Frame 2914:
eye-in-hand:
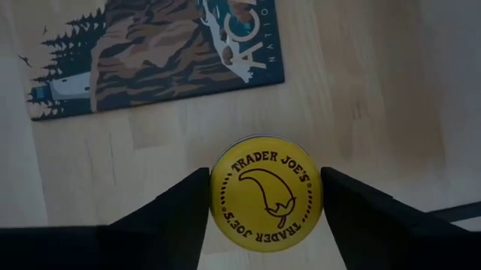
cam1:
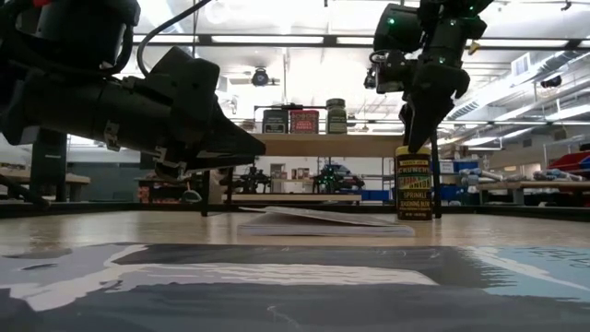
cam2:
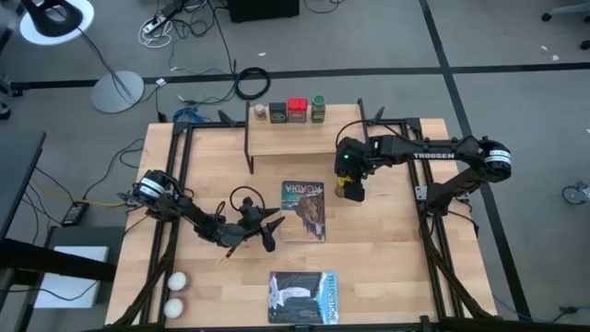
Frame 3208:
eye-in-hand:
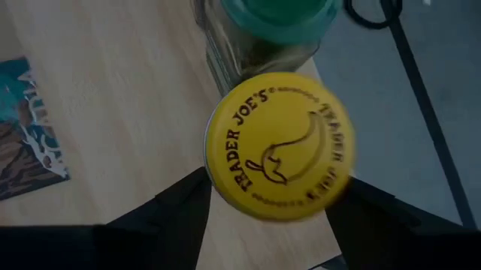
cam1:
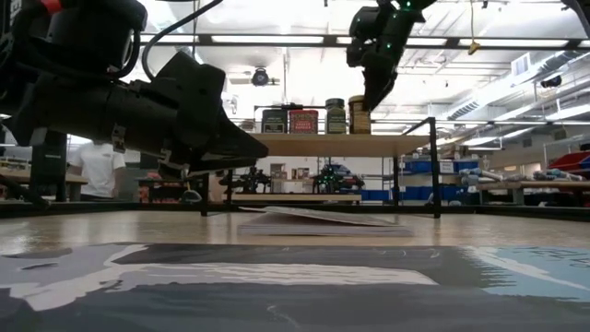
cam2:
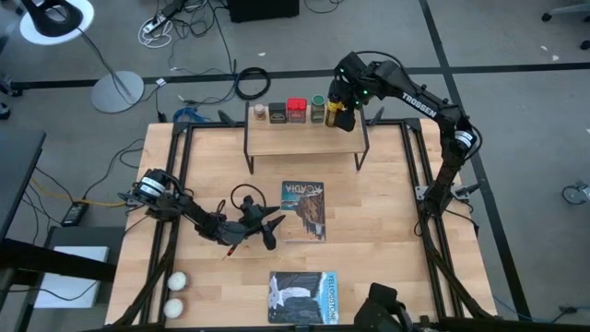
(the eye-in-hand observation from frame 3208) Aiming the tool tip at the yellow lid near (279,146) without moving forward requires 0.1 inches right and 1.0 inches up.
